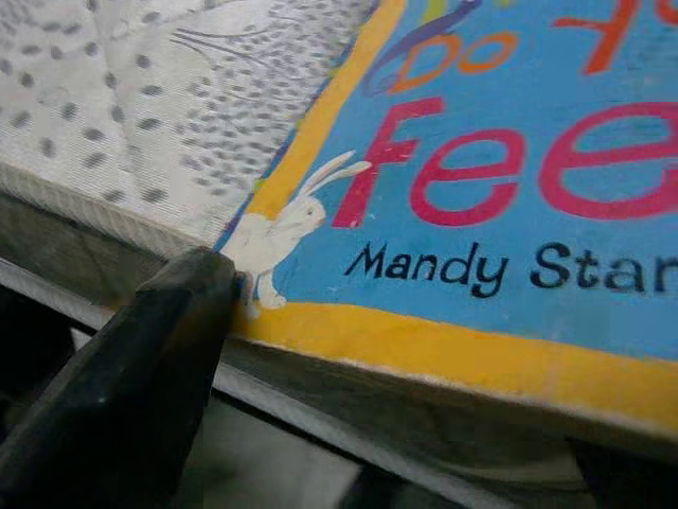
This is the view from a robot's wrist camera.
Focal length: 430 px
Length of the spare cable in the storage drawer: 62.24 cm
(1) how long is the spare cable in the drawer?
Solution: 62.24 cm
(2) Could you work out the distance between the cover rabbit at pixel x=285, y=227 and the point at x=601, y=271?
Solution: Somewhere around 7.0 cm.
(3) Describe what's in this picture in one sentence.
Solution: A blue children's book with a yellow border and a white rabbit on its cover lies on a pale, dark-speckled mattress-like surface, with a dark gripper finger at its corner.
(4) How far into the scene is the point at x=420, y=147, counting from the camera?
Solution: Roughly 9.7 cm from the viewpoint.
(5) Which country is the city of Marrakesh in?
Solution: Marrakesh is in Morocco.
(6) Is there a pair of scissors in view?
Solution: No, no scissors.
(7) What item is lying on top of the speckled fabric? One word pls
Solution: Book
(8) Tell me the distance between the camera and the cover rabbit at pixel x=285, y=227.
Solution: I'd say 10.8 cm.
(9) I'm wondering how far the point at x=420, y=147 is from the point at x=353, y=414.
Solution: Roughly 12.1 cm in a straight line.
